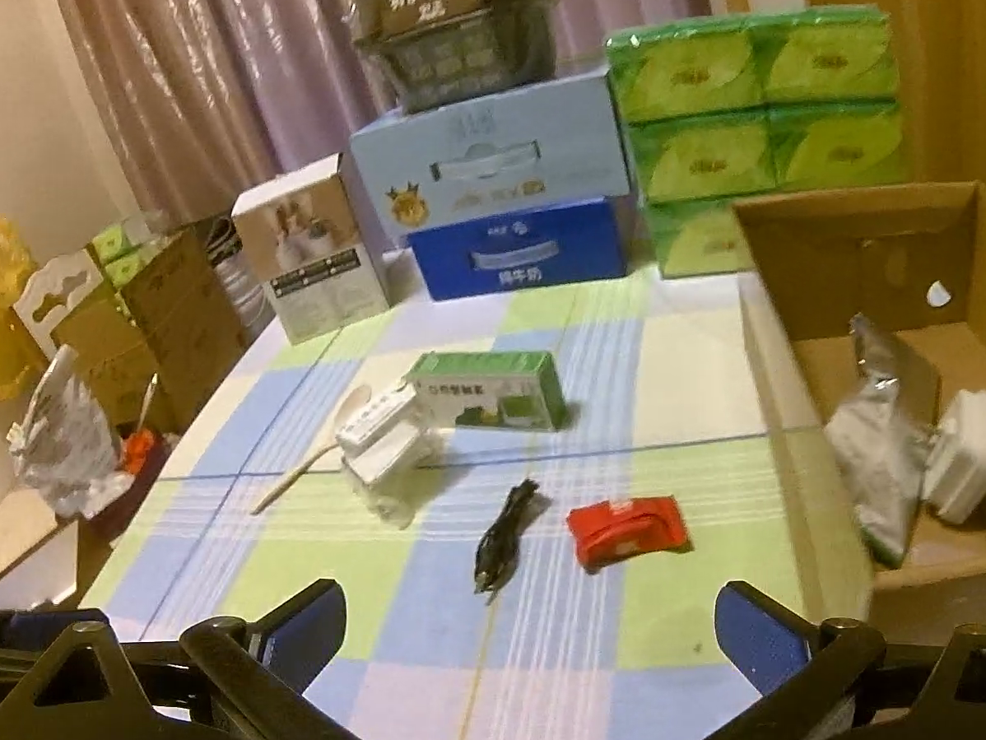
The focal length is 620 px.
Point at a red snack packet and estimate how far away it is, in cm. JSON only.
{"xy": [635, 526], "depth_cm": 35.9}
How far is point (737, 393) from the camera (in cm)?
45.3
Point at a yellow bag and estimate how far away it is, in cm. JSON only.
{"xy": [8, 356], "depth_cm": 117.9}
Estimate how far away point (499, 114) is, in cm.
53.8
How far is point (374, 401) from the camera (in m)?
0.53
